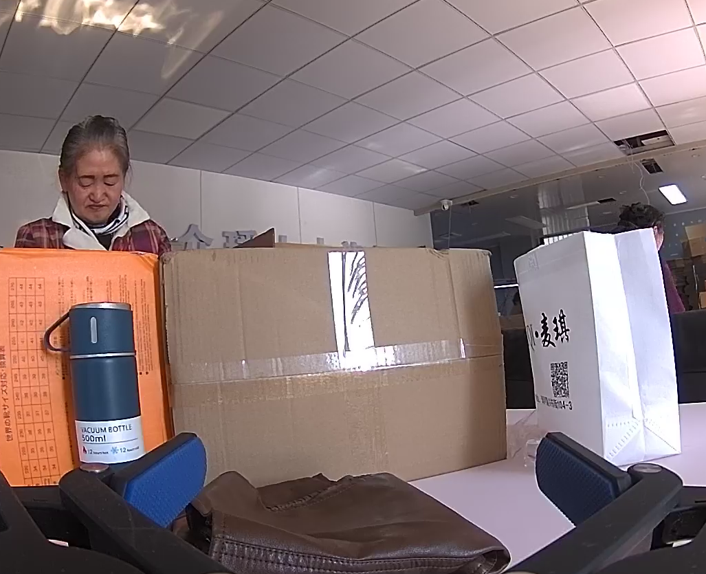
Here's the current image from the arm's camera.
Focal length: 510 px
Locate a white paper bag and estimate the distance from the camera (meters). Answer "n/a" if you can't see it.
column 599, row 352, 0.51 meters
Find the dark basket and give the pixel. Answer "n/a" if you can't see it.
n/a
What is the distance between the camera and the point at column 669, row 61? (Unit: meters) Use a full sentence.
The photo places the point at column 669, row 61 at a depth of 2.89 meters.
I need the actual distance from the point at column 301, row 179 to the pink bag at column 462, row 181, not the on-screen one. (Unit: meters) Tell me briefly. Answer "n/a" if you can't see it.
n/a
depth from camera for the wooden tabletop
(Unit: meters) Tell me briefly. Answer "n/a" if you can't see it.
n/a
